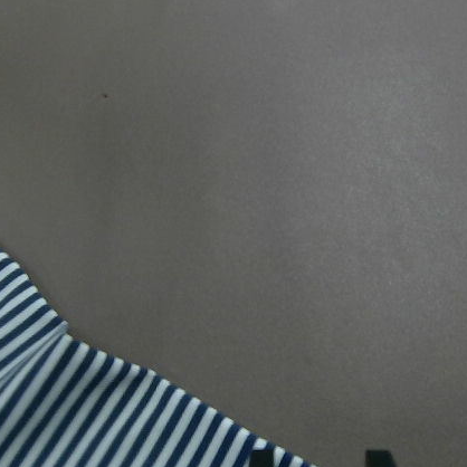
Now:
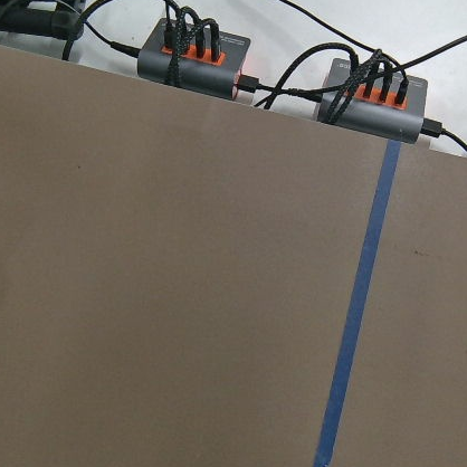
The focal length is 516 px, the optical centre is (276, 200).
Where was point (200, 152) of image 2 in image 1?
[284, 30]
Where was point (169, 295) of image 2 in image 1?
[316, 232]
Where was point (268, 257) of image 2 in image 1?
[453, 132]
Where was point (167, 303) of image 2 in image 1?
[318, 245]
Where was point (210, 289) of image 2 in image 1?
[382, 204]
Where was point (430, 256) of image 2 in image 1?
out of view
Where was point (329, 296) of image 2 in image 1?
out of view
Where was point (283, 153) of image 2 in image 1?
[405, 0]
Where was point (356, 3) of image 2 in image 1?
out of view
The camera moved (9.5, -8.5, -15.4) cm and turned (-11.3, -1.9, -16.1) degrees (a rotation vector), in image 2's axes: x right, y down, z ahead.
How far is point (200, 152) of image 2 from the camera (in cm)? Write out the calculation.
Same point in image 1: (284, 30)
Lens distortion: small
Without the rotation = (284, 30) rotated by (11.3, 1.9, 16.1) degrees = (369, -79)
Shift in y = -79 - 152 = -231 px
Pixels from centre = -79 - 200 = -279 px
Depth = (focal length × move down - pixels from centre × move ahead) / shift = (516 × (-8.5) - (-279) × (-15.4)) / (-231) = (-4386 - 4296.6) / (-231) = -8682.6 / (-231) = 37.6 cm
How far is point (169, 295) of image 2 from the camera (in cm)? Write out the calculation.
Same point in image 1: (316, 232)
Lens distortion: small
Without the rotation = (316, 232) rotated by (11.3, 1.9, 16.1) degrees = (337, 143)
Shift in x = 337 - 169 = 168 px
Pixels from centre = 337 - 276 = 61 px
Depth = (focal length × move right - pixels from centre × move ahead) / shift = (516 × 9.5 - 61 × (-15.4)) / 168 = (4902 - (-939.4)) / 168 = 5841.4 / 168 = 34.8 cm
